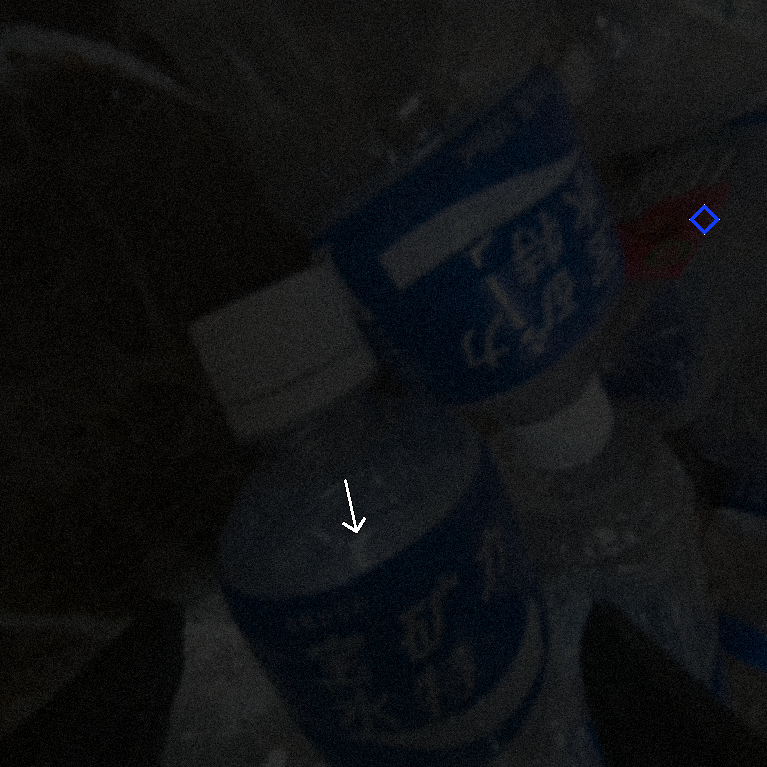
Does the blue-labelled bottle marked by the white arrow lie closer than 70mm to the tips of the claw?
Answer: yes
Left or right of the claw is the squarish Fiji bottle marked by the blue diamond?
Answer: right
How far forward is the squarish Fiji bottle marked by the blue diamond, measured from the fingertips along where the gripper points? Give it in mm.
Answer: roughly 82mm
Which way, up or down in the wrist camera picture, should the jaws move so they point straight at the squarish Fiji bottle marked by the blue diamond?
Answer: up
